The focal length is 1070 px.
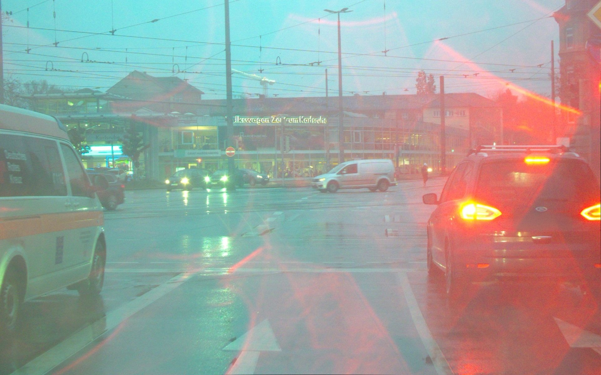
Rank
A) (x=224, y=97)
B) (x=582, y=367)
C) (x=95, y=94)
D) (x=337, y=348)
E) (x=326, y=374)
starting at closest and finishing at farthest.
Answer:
(x=326, y=374) < (x=337, y=348) < (x=582, y=367) < (x=95, y=94) < (x=224, y=97)

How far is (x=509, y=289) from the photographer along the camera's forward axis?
11.8 meters

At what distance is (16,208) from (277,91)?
58.6m

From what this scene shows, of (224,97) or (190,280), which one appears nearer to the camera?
(190,280)

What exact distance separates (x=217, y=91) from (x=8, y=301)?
5889cm

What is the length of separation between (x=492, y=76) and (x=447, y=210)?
8.87m

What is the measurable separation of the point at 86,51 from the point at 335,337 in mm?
11453

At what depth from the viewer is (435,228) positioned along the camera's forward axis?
39.1 ft

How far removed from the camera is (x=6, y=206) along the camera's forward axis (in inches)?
348

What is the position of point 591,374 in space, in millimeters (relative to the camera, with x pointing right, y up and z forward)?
(3136, -2040, 11501)

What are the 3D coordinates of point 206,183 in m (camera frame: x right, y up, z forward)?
(-5.80, 0.03, 67.50)

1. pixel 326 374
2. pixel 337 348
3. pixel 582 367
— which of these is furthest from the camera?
pixel 582 367

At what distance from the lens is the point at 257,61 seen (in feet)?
221

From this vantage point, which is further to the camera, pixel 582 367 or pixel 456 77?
pixel 456 77

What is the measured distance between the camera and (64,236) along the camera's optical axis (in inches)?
421

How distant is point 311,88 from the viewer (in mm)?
67333

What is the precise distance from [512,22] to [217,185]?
48421mm

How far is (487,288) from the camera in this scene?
1202 centimetres

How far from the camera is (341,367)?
27.1ft

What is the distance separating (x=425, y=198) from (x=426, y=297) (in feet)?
3.58

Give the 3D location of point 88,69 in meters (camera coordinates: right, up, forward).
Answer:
(-3.85, 2.09, 19.69)

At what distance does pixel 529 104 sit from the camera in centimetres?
2007

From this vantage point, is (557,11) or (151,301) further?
(557,11)
